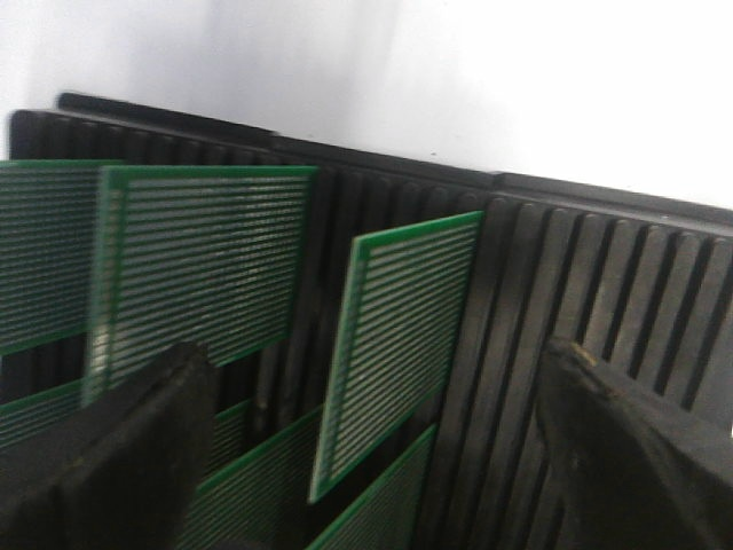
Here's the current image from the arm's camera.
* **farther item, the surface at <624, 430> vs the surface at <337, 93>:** the surface at <337, 93>
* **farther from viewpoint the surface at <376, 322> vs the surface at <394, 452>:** the surface at <394, 452>
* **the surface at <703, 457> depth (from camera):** 6.9 cm
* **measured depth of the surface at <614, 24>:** 20.3 cm
